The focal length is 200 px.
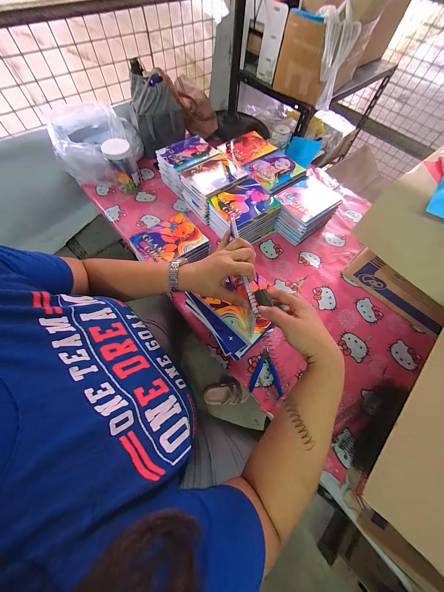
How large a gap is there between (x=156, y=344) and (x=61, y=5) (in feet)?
3.323

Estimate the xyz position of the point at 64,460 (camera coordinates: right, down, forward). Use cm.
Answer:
(-11.9, 12.4, 15.3)

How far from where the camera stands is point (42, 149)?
28.50 inches

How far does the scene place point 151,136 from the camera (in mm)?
820

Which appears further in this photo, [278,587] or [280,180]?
[278,587]

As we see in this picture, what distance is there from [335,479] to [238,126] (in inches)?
52.06

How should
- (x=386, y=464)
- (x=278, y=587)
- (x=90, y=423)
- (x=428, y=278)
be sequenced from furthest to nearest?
(x=278, y=587) → (x=428, y=278) → (x=386, y=464) → (x=90, y=423)

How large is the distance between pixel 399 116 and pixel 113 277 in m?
1.936

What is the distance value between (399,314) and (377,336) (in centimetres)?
11.5

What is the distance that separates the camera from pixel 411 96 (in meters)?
1.192

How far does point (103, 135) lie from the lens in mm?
785

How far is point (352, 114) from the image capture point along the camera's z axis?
140.1 cm

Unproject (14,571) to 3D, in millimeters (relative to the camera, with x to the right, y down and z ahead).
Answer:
(-110, 146, 107)

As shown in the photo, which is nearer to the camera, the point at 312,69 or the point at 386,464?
the point at 386,464

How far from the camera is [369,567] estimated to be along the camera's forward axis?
0.697 m

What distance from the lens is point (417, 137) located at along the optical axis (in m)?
1.277

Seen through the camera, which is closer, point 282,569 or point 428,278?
point 428,278

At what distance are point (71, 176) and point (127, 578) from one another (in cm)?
108.2

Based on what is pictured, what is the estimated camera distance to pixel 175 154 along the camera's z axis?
2.497 feet

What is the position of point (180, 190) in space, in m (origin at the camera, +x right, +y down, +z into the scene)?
(-0.163, -0.414, 0.798)

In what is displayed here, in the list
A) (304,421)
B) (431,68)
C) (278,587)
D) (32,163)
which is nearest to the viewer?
(304,421)

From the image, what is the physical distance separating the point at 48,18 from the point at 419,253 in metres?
1.192

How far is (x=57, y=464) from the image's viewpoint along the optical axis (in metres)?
0.148
